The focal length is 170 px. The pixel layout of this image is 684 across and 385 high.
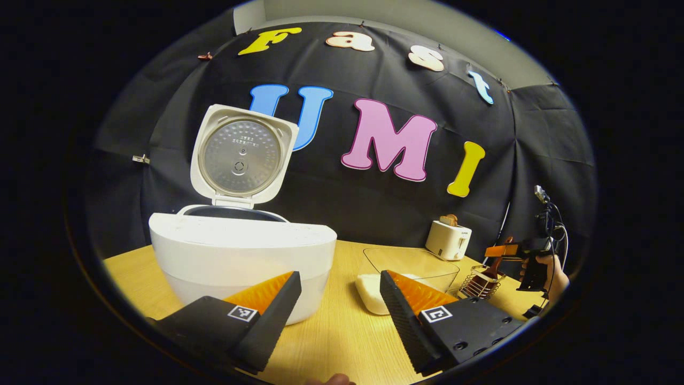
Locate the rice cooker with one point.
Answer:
(240, 251)

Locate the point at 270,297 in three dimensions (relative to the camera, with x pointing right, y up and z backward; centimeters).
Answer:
(-4.8, -7.6, -8.8)

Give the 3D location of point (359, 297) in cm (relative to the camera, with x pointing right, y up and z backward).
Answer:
(3.9, -24.1, -30.4)

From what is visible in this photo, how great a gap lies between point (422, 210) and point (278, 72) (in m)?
0.882

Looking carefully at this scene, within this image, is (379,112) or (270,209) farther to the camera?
(270,209)

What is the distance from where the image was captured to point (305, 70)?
0.495 m

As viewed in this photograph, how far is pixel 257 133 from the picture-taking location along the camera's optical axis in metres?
0.326

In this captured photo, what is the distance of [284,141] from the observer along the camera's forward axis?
37.0 cm

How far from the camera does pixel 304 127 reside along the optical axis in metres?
0.546

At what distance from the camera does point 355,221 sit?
68.6 cm

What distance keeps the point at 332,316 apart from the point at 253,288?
21.3 centimetres

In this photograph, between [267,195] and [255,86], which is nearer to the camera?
[267,195]

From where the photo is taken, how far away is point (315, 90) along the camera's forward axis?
0.518 metres

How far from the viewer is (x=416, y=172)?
60.0cm

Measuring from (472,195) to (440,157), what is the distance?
0.844ft

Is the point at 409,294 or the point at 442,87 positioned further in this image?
the point at 442,87

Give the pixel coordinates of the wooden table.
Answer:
(342, 331)

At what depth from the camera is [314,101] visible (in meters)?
0.527

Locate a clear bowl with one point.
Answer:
(411, 267)

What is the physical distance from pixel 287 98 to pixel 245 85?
0.224m
